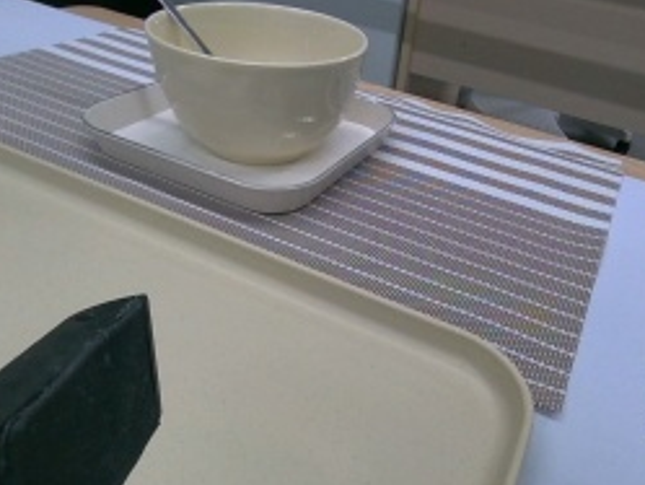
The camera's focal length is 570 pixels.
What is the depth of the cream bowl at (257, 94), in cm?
29.5
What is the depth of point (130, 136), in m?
0.335
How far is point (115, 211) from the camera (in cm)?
26.2
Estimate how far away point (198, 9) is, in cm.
33.9
